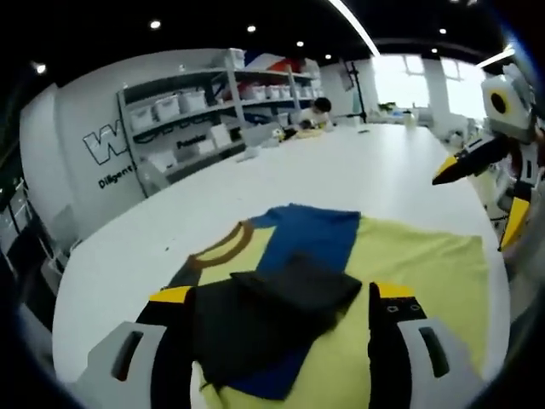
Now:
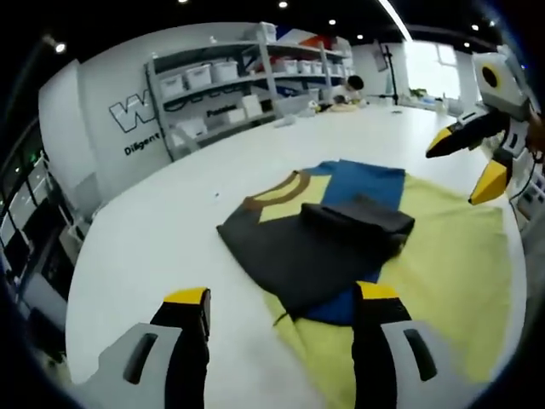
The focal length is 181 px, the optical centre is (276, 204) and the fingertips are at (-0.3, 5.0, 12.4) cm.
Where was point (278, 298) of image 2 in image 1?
[202, 368]
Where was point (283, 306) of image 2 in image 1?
[204, 377]
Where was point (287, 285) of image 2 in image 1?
[213, 356]
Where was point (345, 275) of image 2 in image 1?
[271, 350]
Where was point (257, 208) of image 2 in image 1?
[198, 269]
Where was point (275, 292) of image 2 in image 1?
[201, 362]
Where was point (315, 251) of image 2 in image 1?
[243, 323]
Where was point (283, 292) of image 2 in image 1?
[209, 362]
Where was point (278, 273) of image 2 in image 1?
[207, 342]
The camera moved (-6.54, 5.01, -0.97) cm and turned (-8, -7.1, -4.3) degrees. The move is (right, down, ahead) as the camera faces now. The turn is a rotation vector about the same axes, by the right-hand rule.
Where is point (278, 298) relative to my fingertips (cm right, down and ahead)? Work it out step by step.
In image 1: (202, 368)
Lens distortion: too large to triangulate
Depth ≈ 14.9 cm
Right of the camera ≈ 0.2 cm
Down from the camera ≈ 8.6 cm
From the fingertips = (right, down, depth) - fingertips = (0.2, 8.6, 14.9) - (-0.3, 5.0, 12.4) = (0.5, 3.6, 2.5) cm
Between the fingers? no
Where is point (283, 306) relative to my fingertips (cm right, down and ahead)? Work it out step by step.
In image 1: (204, 377)
Lens distortion: too large to triangulate
Depth ≈ 14.1 cm
Right of the camera ≈ 0.6 cm
Down from the camera ≈ 9.0 cm
From the fingertips = (right, down, depth) - fingertips = (0.6, 9.0, 14.1) - (-0.3, 5.0, 12.4) = (0.9, 4.0, 1.7) cm
Between the fingers? no
